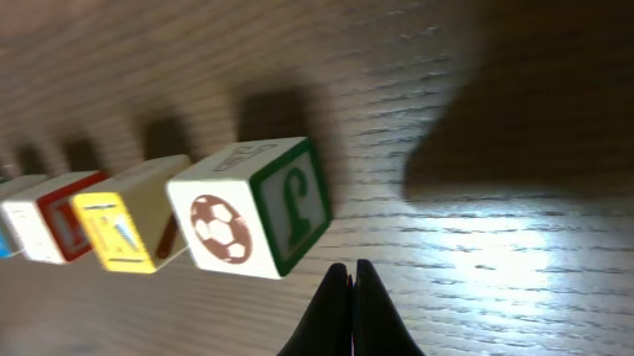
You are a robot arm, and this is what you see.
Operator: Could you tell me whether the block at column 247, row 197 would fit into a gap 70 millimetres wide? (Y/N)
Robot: Y.
